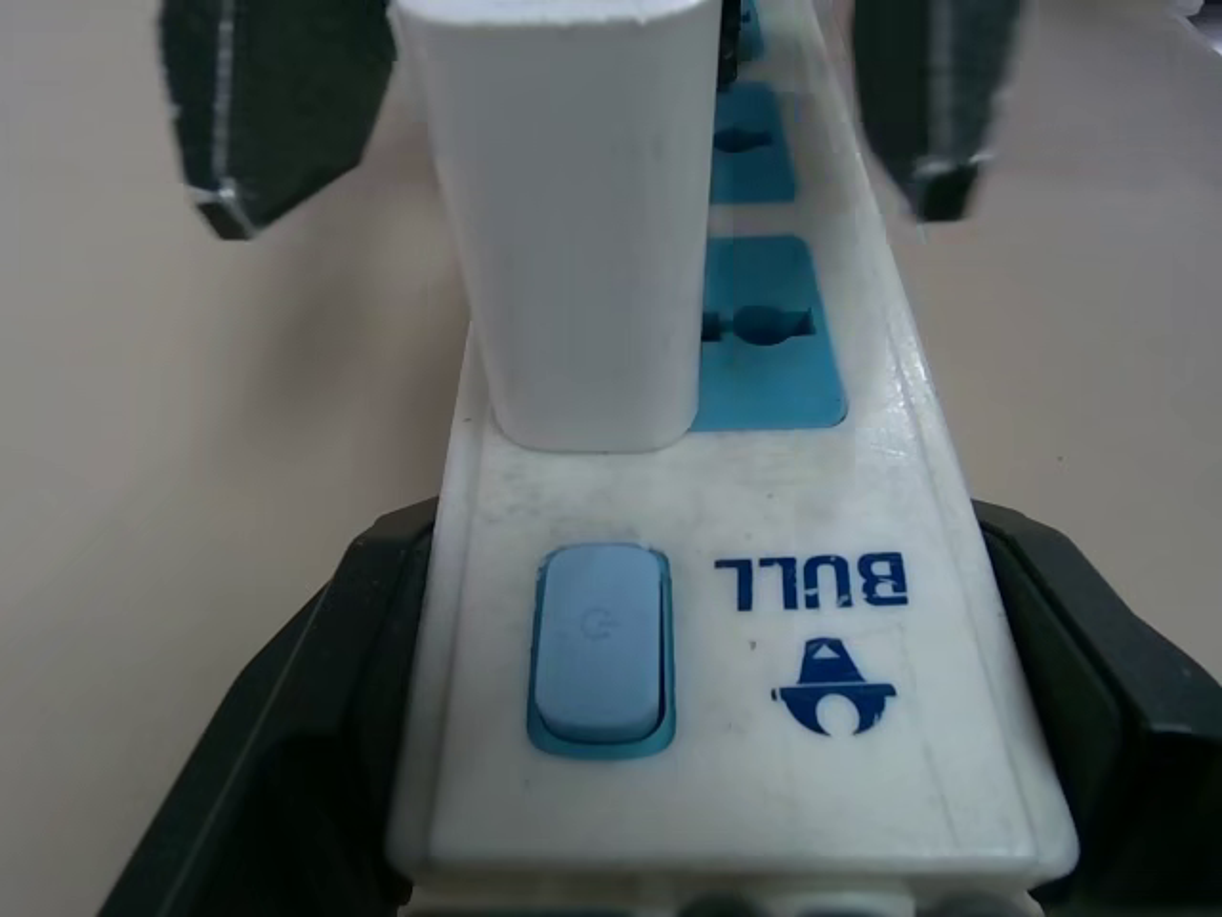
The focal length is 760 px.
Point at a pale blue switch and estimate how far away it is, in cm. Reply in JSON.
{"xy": [602, 648], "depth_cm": 6.7}
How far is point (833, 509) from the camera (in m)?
0.077
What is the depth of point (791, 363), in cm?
8.7
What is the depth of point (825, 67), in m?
0.123
